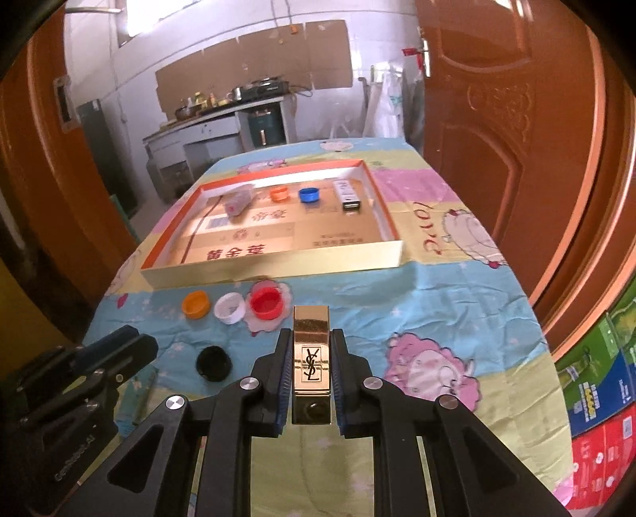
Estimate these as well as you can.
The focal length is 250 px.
Is the spot at <330, 90> nearer to the point the photo was taken from than the wooden door at <497, 139>? Answer yes or no. Not visible? Then just say "None". no
Tell me how far into the scene the teal tube sits, measured from the camera. Not visible? Then just say "None". 16.0 centimetres
What's the range from the camera to the spot at <209, 302>? 22.9 centimetres
which one is more distant the spot at <165, 164> or the spot at <382, 478> the spot at <165, 164>
How far from the camera would you say the gold lipstick case is? Not visible? Then just say "None". 10.7 centimetres
